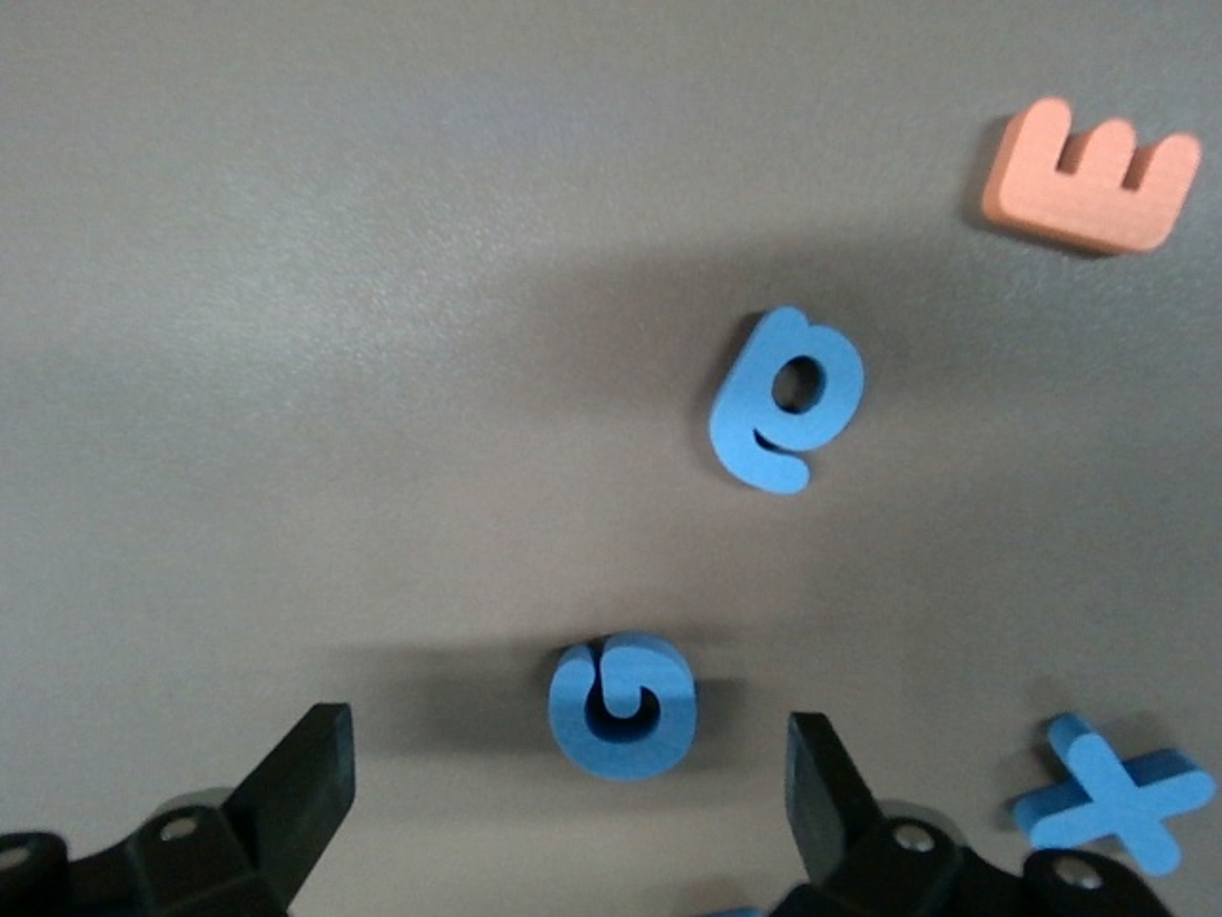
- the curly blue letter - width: 3.2 cm
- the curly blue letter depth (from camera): 15.9 cm
